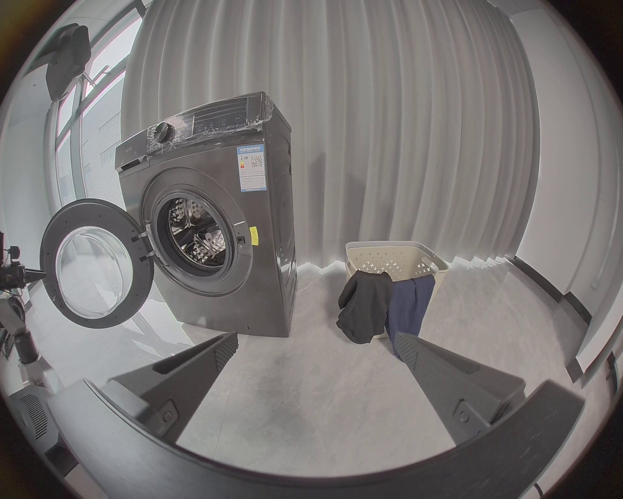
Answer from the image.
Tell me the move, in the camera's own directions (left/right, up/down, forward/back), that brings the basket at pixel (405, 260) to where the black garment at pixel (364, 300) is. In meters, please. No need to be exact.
left by 0.29 / down by 0.10 / back by 0.26
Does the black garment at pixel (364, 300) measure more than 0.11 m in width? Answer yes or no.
yes
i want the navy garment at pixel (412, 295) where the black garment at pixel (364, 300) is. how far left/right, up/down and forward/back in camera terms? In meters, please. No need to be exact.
left by 0.17 / down by 0.00 / back by 0.01
